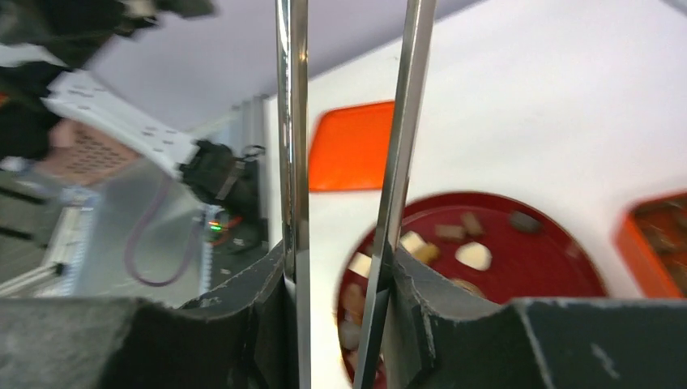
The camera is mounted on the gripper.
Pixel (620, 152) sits 439 millimeters from the camera.
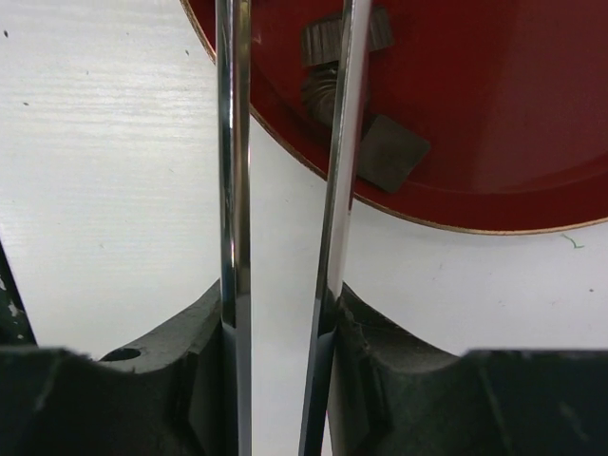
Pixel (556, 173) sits 206 millimeters from the camera.
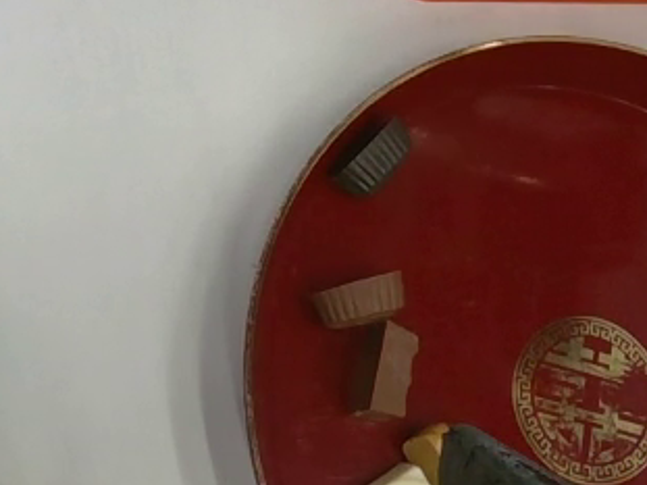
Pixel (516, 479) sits 115 millimeters from the camera.
